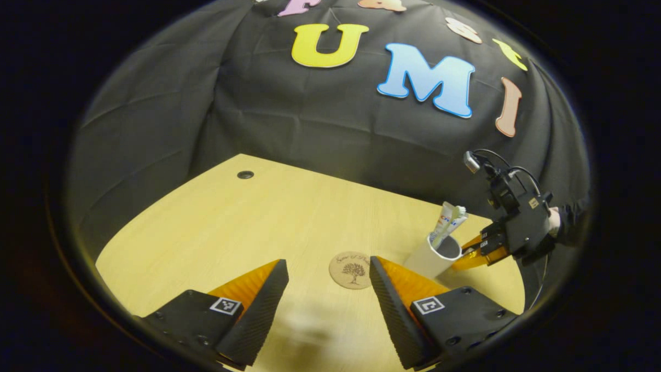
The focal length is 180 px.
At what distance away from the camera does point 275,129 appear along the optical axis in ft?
2.549

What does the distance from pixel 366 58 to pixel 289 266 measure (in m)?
0.882

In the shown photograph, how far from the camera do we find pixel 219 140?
0.875 meters

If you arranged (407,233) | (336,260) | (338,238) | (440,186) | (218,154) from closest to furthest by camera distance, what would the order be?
(336,260) → (338,238) → (407,233) → (440,186) → (218,154)

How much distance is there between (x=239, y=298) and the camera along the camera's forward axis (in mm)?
72

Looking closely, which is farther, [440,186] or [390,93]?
[440,186]

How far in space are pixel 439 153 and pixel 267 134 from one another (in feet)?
2.659

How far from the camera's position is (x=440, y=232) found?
249mm

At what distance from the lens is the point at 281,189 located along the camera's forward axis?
49.7cm

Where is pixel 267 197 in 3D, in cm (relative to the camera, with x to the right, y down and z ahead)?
(-17.2, 3.5, 45.3)

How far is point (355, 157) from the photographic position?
0.743 m

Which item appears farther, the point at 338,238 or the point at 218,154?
the point at 218,154

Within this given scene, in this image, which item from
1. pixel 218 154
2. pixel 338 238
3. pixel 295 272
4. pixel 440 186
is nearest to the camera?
pixel 295 272

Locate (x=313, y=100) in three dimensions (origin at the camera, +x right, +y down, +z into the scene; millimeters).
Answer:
(-75, -439, 693)

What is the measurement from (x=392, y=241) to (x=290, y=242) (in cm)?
23.2

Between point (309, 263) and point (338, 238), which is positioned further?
point (338, 238)

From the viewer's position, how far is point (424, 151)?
0.645 m

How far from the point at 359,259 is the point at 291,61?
0.945 metres

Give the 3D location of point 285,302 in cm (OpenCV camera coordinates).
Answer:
(-7.0, 20.9, 20.8)

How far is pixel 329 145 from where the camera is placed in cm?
75.2

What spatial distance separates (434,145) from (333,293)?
70.2 cm

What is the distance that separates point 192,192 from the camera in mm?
392

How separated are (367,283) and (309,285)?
104 millimetres
